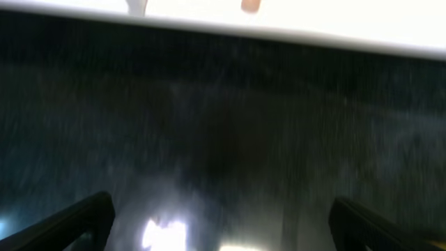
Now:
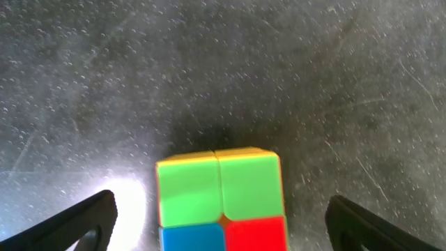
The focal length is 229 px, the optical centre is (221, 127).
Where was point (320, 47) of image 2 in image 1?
out of view
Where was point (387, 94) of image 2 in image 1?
out of view
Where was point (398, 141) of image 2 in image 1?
out of view
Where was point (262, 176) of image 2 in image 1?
out of view
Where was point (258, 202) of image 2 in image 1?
out of view
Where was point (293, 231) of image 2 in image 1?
out of view
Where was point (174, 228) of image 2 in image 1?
out of view
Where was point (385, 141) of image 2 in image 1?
out of view
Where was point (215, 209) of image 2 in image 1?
out of view
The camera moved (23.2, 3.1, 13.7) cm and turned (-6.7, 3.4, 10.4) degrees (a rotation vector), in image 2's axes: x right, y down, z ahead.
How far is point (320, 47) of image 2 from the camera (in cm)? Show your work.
Same point in image 1: out of view, so can't triangulate
Depth ≈ 15.4 cm
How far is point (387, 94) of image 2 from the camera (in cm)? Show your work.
Same point in image 1: out of view, so can't triangulate
Depth ≈ 15.4 cm
